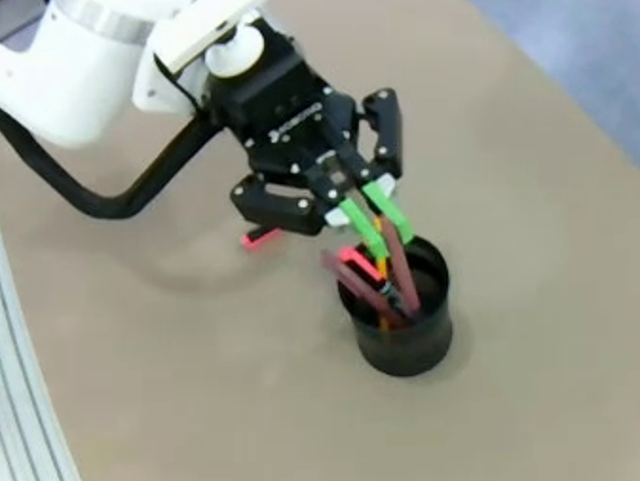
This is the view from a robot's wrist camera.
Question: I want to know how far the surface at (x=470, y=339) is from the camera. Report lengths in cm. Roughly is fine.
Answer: 57 cm.

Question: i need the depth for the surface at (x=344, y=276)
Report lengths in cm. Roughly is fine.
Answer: 51 cm.

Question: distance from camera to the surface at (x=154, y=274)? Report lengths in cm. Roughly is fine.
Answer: 67 cm.

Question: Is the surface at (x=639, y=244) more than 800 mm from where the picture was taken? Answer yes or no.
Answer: No.

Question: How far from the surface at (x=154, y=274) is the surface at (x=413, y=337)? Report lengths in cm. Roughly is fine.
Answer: 29 cm.

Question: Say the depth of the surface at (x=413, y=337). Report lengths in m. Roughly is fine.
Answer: 0.50 m.

